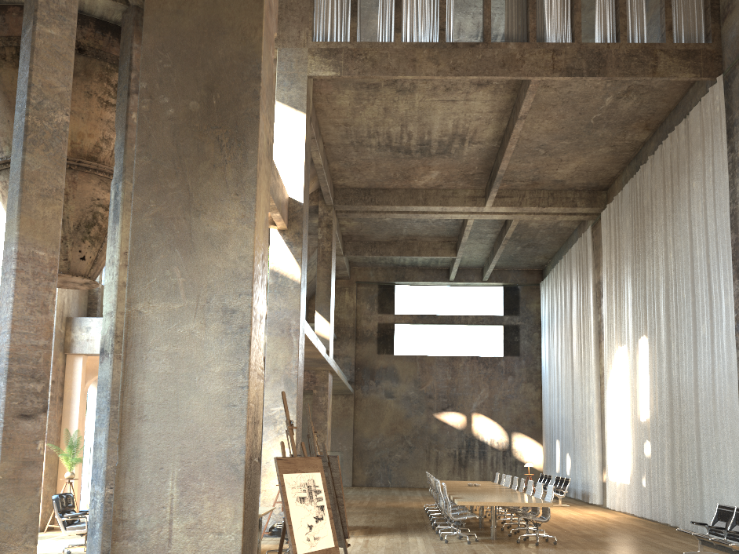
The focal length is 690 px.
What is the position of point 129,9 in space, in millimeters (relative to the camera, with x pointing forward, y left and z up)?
(7954, 2593, 2870)

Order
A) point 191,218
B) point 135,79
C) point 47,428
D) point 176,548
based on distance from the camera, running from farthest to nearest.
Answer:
point 47,428, point 135,79, point 191,218, point 176,548

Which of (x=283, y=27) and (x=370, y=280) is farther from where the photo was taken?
(x=370, y=280)

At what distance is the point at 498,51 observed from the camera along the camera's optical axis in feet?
45.9

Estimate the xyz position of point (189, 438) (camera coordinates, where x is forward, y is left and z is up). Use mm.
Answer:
(5648, 1502, -1339)

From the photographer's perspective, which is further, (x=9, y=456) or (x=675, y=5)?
(x=675, y=5)

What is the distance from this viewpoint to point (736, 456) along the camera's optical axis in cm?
1174

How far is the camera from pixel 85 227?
8648mm

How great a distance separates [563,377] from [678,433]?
1022 centimetres

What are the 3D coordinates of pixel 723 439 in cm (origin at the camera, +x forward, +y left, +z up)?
(1222, -648, -294)

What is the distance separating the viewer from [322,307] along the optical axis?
20.4 metres

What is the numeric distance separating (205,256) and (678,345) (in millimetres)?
11830

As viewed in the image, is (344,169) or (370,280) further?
(370,280)

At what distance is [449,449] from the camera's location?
28.4 metres

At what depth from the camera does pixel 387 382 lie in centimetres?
2916

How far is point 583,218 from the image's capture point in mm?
21688

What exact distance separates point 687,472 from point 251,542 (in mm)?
10998

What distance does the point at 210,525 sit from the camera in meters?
5.47

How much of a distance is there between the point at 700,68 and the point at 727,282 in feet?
13.9

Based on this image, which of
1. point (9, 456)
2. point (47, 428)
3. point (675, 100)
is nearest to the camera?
point (9, 456)

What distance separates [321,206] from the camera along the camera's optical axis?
2112 centimetres

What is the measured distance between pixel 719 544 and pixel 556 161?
11.5 meters

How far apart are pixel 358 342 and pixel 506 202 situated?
1103 cm
